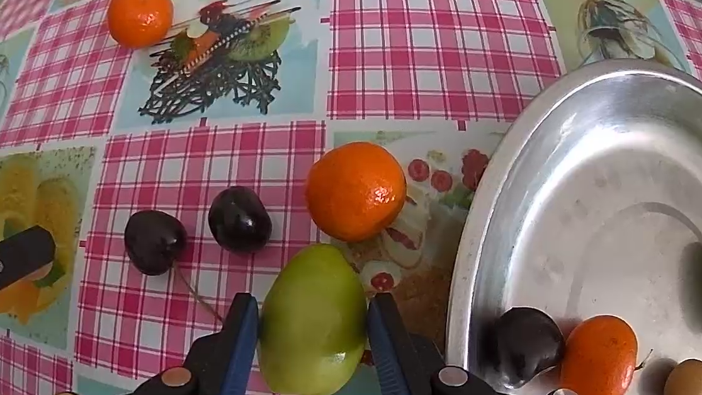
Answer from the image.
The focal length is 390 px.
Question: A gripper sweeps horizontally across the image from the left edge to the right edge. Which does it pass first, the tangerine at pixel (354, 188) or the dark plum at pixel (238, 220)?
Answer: the dark plum

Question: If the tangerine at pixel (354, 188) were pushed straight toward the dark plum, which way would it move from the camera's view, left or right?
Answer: left

